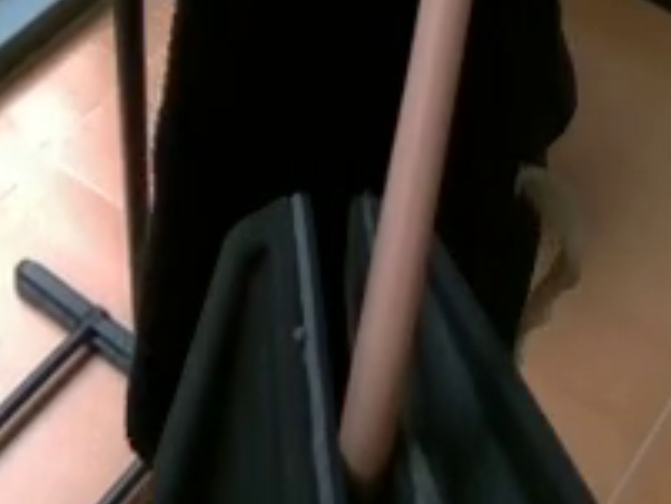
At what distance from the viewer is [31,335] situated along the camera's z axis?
1.371 m

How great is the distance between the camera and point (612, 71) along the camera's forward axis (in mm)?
1692

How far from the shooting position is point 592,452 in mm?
1307

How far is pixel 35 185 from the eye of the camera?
4.961ft

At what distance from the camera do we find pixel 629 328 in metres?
1.416

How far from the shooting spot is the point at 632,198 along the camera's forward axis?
1.545 meters

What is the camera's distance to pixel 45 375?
4.341ft

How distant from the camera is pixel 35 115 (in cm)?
158.7

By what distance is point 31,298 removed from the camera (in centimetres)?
138.6
